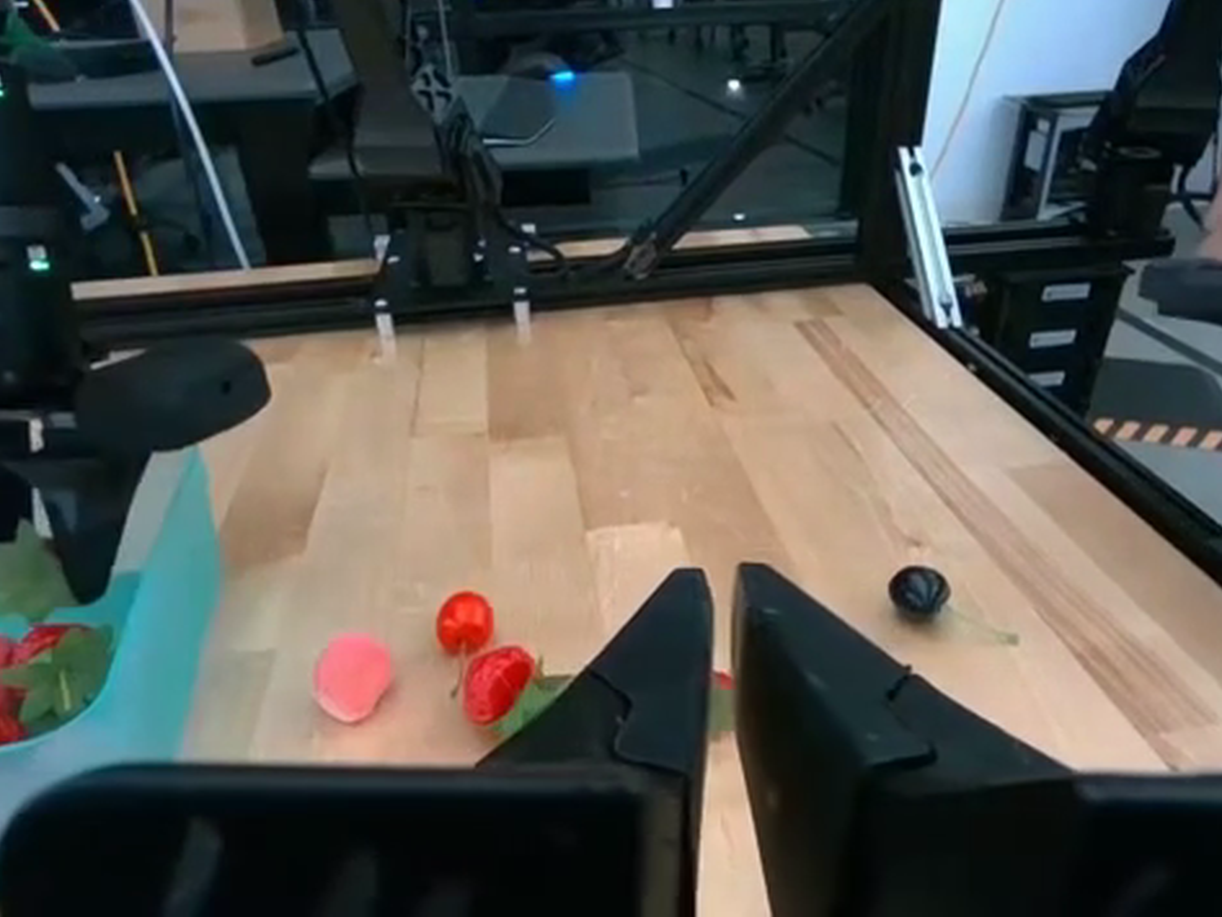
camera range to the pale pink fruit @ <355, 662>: 13 inches
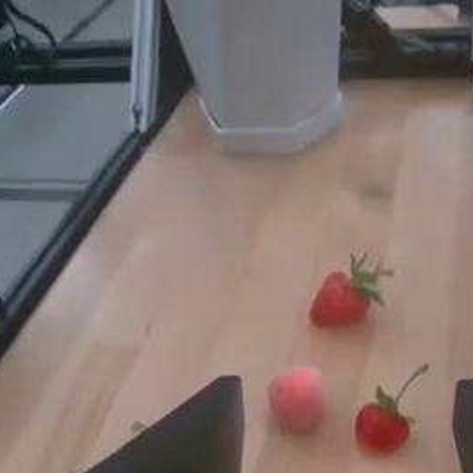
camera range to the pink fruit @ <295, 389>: 12 inches
